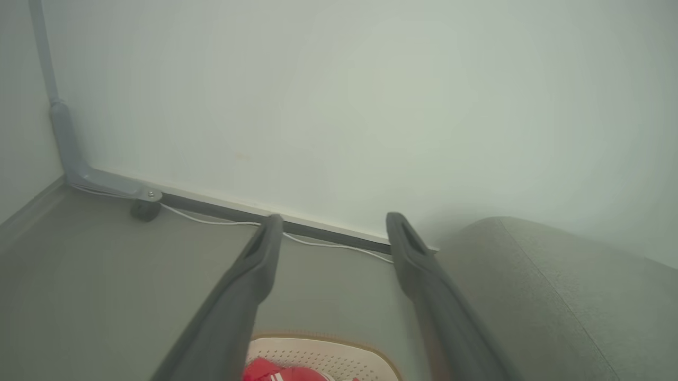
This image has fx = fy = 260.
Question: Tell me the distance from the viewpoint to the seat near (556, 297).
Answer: 439 mm

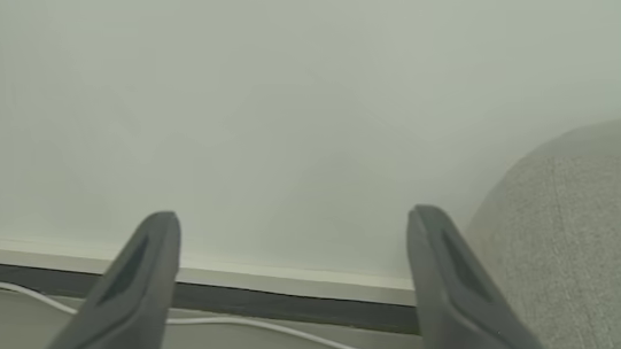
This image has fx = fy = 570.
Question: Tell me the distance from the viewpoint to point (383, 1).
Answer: 418 mm

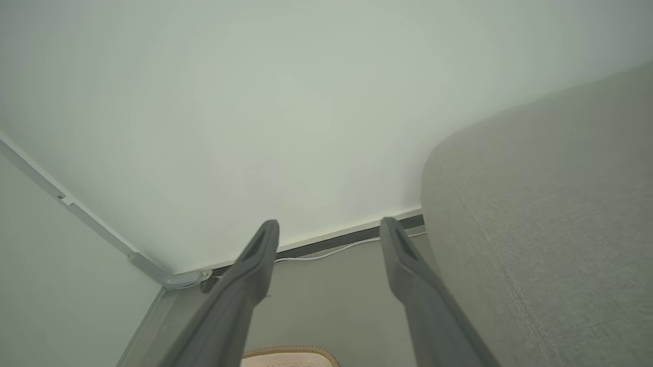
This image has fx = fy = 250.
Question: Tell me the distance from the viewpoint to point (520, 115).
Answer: 378 mm

